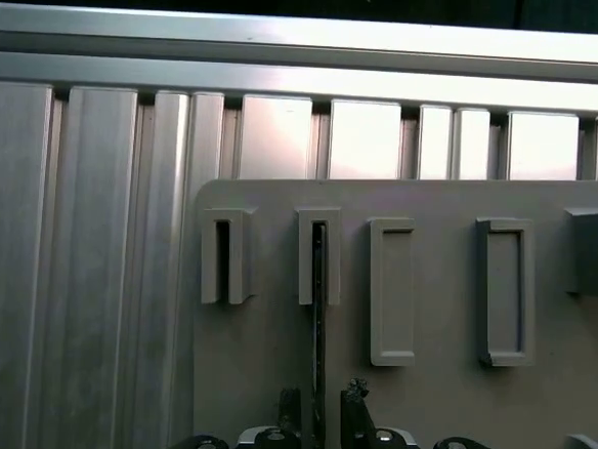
The surface at 333,104 has a depth from the camera of 18.2 cm.
Judging by eye, the grey fixture at 437,401 is 17.1 cm from the camera.
The surface at 492,347 has a depth from the camera of 16.2 cm.
